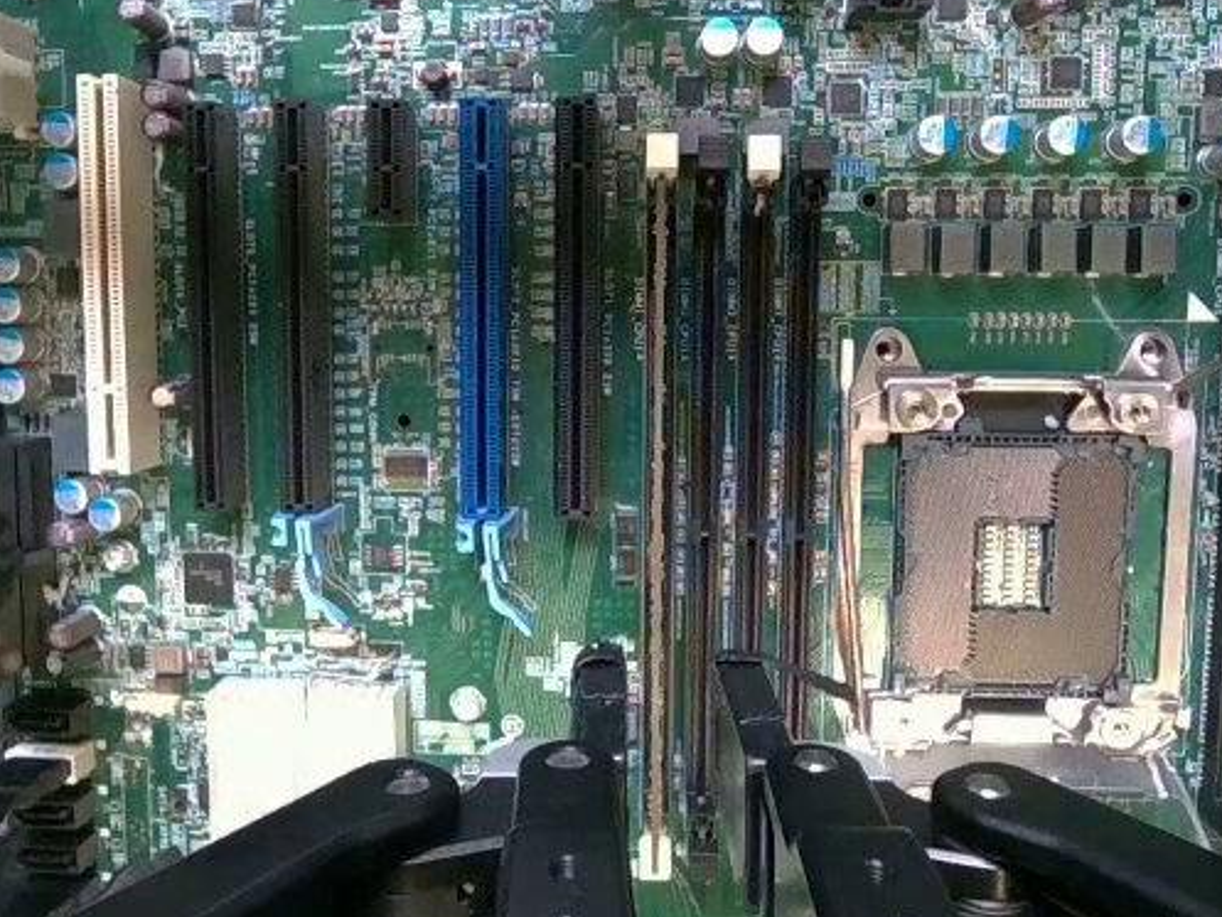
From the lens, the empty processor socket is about 211mm away.
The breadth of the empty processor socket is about 50mm.
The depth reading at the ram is 214mm.
